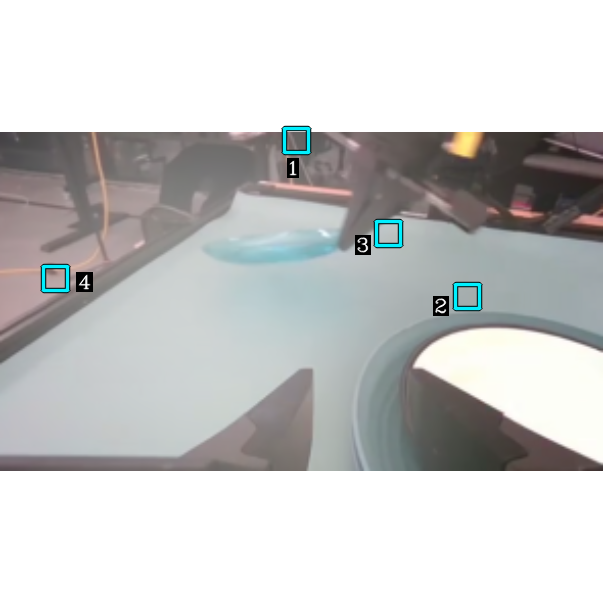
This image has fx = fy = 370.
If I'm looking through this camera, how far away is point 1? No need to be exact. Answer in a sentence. It's about 2.4 meters away.
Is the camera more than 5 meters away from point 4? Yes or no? No.
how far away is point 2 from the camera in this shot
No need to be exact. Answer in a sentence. It's about 0.4 meters away.
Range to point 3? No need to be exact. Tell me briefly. About 0.6 meters from the camera.
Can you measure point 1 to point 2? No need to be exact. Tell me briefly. ~2.3 meters
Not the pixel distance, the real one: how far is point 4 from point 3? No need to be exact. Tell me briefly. Around 2.3 meters.
